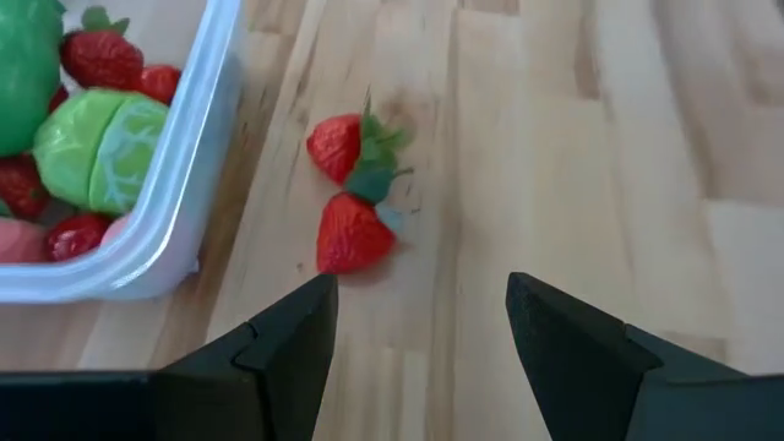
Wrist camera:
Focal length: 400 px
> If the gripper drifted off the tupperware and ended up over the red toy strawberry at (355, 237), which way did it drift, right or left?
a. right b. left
a. right
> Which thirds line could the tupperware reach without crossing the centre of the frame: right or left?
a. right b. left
b. left
